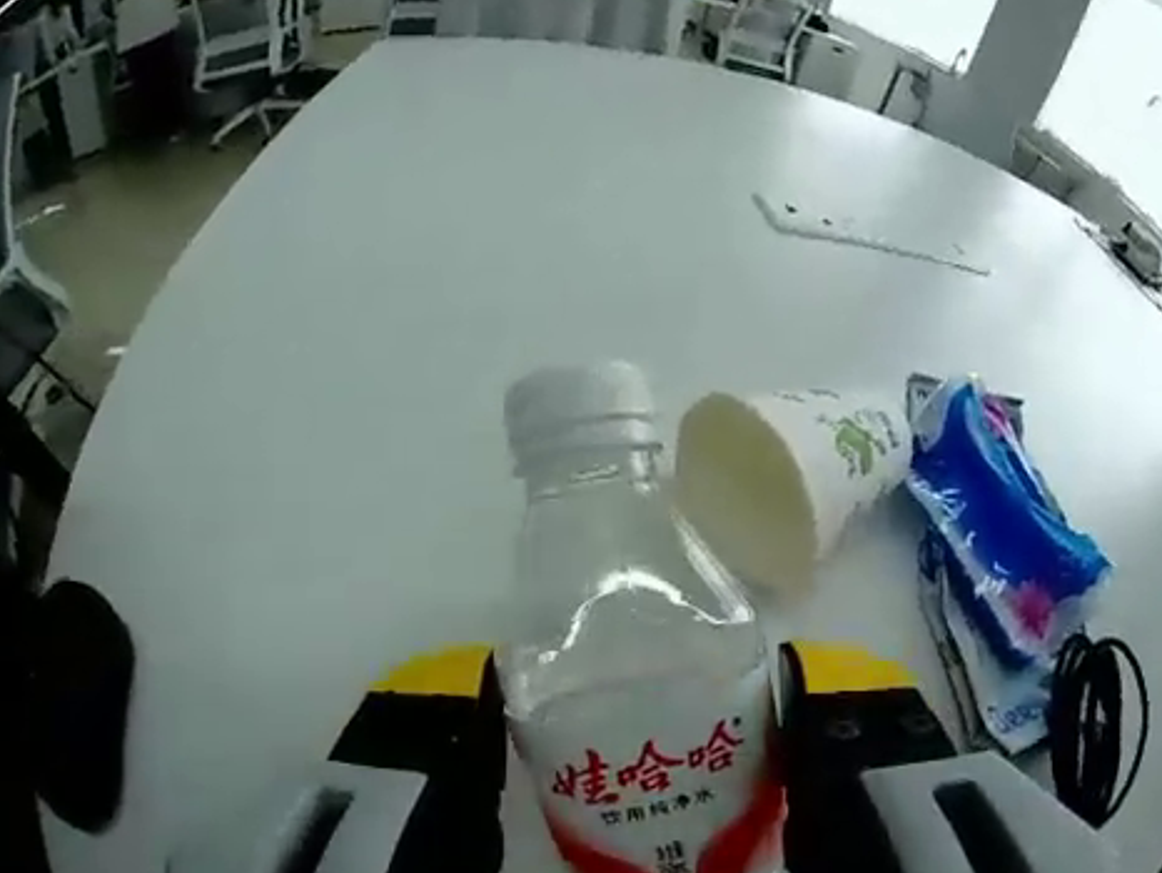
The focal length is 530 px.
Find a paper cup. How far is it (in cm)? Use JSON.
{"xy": [781, 470], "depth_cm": 16.3}
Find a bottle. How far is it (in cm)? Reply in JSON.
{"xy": [637, 684], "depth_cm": 7.8}
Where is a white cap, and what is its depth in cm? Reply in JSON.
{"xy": [592, 407], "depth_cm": 9.2}
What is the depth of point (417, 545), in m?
0.178
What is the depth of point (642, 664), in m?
0.079
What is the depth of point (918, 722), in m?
0.067
